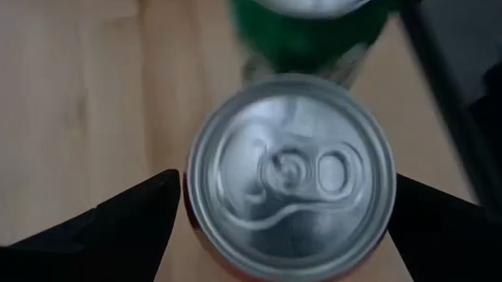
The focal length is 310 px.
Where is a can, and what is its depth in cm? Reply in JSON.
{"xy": [290, 189], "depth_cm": 8.1}
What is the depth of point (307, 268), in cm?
7.5
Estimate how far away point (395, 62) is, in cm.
21.9
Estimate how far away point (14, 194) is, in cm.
20.7
